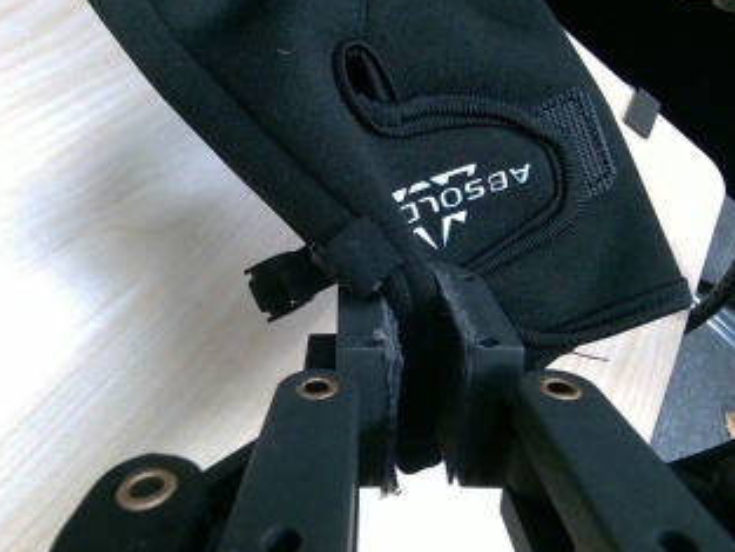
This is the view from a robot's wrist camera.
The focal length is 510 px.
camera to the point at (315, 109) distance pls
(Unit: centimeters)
The estimated depth of the point at (315, 109) from the camera is 8.6 centimeters.
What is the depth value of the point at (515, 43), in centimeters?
In this image, the depth of the point at (515, 43) is roughly 9.8 centimeters.
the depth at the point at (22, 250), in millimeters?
The camera sees the point at (22, 250) at a depth of 183 millimeters.
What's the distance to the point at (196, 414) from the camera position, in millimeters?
The point at (196, 414) is at a depth of 184 millimeters.
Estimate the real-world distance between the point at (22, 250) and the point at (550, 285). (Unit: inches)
A string stretched from the point at (22, 250) to the point at (550, 285) would measure 7.2 inches.
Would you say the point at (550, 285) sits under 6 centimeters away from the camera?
no
